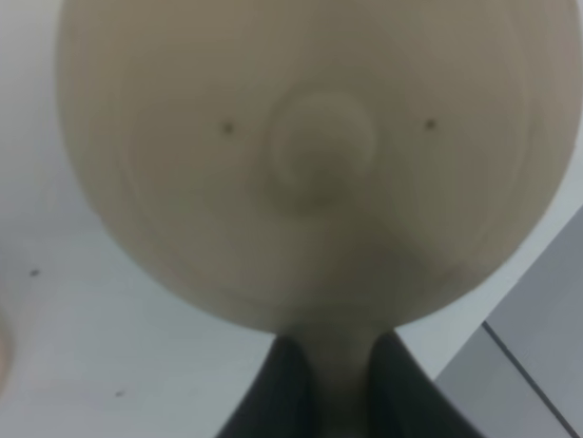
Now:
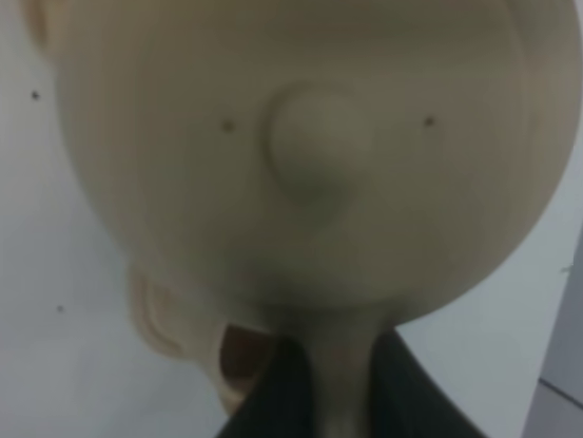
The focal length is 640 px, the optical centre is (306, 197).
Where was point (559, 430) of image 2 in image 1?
[479, 379]
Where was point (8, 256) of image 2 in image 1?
out of view
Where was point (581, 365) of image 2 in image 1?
[534, 323]
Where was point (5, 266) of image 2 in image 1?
out of view
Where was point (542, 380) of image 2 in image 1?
[485, 324]
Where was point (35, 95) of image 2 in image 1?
out of view
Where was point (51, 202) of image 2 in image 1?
out of view
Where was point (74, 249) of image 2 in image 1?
out of view
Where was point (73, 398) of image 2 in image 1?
out of view
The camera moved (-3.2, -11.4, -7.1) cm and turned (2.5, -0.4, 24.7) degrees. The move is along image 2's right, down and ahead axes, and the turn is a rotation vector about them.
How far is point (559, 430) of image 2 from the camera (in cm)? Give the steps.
In image 1: (479, 379)
Lens distortion: small
With the camera's turn undone = (479, 379) rotated by (-2.5, 0.4, -24.7) degrees = (553, 318)
Parallax in y = 318 - 430 = -112 px
Pixels from centre = 318 - 197 = 121 px
Depth = (focal length · move down - pixels from centre · move ahead) / parallax = (640 · (-11.4) - 121 · (-7.1)) / (-112) = (-7296 - (-859.1)) / (-112) = -6436.9 / (-112) = 57.5 cm
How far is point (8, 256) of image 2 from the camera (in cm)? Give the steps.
In image 1: out of view, so can't triangulate
Depth ≈ 20.5 cm
